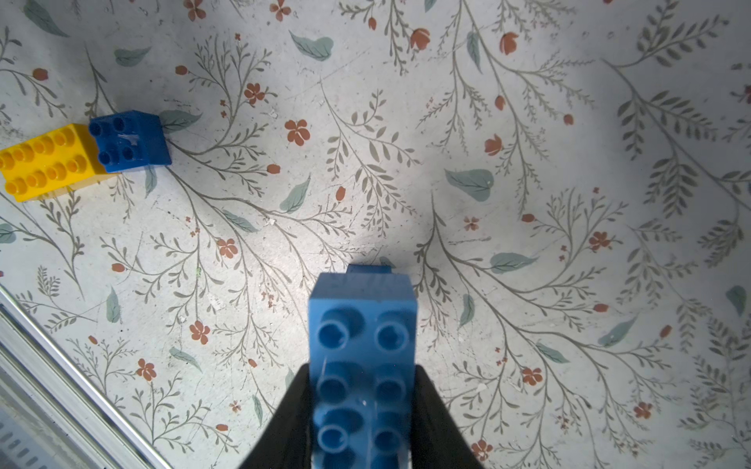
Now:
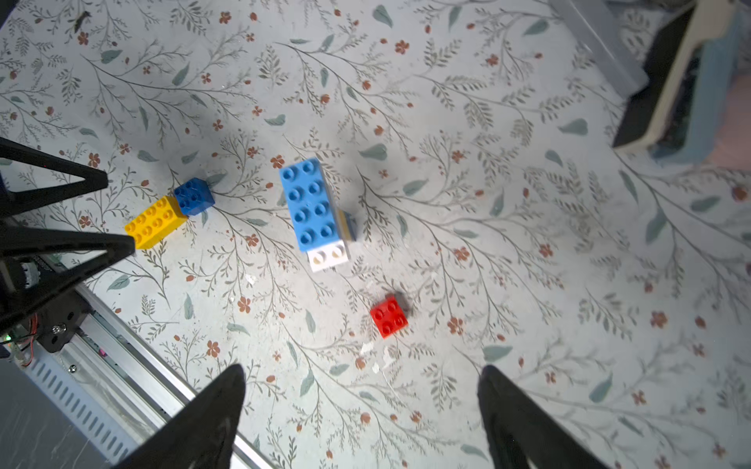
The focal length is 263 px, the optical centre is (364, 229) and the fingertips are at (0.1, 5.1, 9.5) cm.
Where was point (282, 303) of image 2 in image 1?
[256, 349]
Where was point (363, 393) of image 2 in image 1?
out of view
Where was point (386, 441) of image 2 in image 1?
out of view
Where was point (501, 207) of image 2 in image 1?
[619, 338]
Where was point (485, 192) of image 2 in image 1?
[609, 310]
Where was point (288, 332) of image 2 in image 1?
[257, 385]
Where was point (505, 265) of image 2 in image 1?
[580, 409]
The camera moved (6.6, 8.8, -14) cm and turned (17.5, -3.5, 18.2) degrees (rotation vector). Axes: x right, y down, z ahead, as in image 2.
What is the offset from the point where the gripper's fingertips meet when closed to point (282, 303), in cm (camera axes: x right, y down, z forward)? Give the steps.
Same point in image 1: (256, 349)
Lens distortion: small
Without the rotation = (256, 349) rotated by (-17.5, 3.5, -18.2) degrees = (317, 495)
Disparity in y = 495 − 303 = 192 px
Pixels from centre = 495 − 229 = 266 px
Depth = (focal length × move down − pixels from centre × move ahead) / disparity = (263 × 8.8 − 266 × (-14)) / 192 = (2314.4 − (-3724)) / 192 = 6038.4 / 192 = 31.4 cm
Right of the camera ≈ -9.8 cm
Down from the camera ≈ 8.3 cm
Offset = (right, down, depth) − fingertips = (-9.8, 8.3, 31.4) − (0.1, 5.1, 9.5) = (-9.9, 3.2, 21.9) cm
Between the fingers? no
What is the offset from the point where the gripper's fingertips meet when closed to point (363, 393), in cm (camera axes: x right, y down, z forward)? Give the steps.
Same point in image 1: out of view, so can't triangulate
Depth by eye ≈ 30.2 cm
Right of the camera ≈ -0.1 cm
Down from the camera ≈ 17.6 cm
Offset = (right, down, depth) − fingertips = (-0.1, 17.6, 30.2) − (0.1, 5.1, 9.5) = (-0.2, 12.5, 20.7) cm
Between the fingers? no
